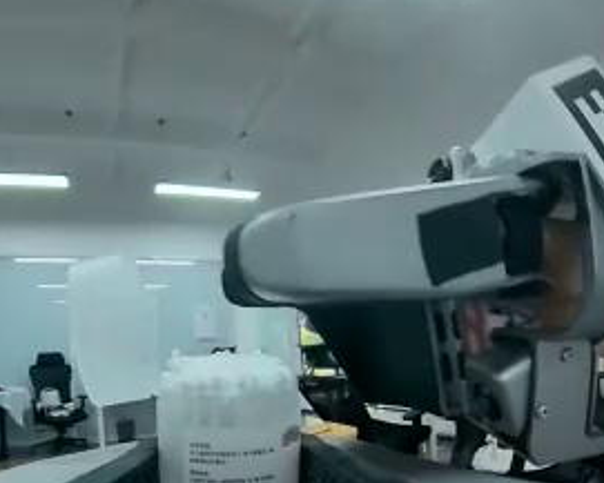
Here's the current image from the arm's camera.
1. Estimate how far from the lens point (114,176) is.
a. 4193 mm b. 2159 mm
a
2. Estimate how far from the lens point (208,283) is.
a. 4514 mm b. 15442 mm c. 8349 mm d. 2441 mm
a
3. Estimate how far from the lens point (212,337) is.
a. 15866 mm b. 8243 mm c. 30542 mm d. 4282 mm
d
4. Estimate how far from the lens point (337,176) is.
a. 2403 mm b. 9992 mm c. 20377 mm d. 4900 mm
d
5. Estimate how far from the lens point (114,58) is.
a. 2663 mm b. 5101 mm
a
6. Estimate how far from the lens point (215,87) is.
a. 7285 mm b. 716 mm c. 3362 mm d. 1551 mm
c
